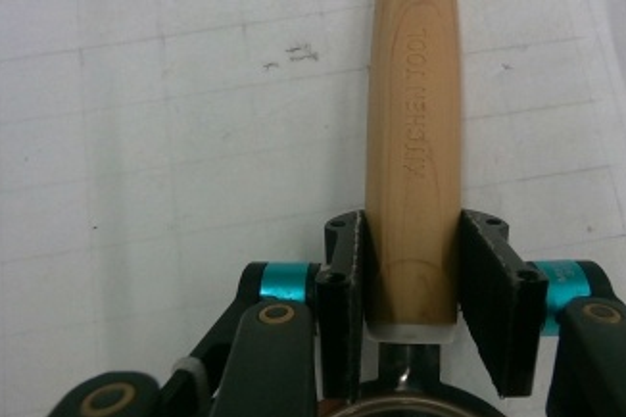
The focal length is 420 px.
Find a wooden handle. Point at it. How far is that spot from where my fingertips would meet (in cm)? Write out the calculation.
Where the fingertips would meet: pixel (401, 254), depth: about 11.2 cm
Wooden handle: pixel (415, 120), depth: about 8.7 cm
Ahead = object depth - fingertip depth = 8.7 - 11.2 = -2.5 cm
Right of the fingertips: about 0.1 cm
Down from the fingertips: about -3.0 cm
Distance = sqrt(ahead^2 + right^2 + down^2) = sqrt((-2.5)^2 + 0.1^2 + (-3.0)^2) = 3.9 cm
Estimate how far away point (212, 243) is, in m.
0.111
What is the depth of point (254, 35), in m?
0.120
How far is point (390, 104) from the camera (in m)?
0.089
